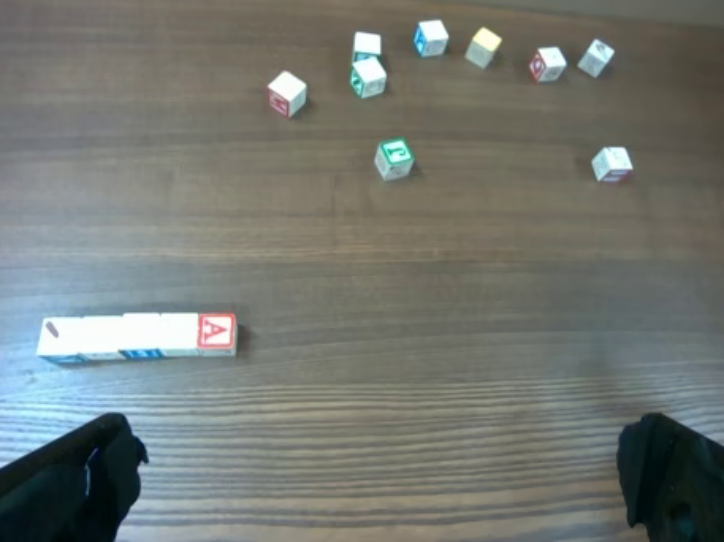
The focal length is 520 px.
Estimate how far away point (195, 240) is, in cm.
49.2
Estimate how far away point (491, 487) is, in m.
0.45
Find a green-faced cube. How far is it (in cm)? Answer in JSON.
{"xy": [395, 156], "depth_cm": 53.7}
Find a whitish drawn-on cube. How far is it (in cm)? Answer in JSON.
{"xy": [599, 53], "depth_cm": 66.2}
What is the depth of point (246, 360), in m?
0.46
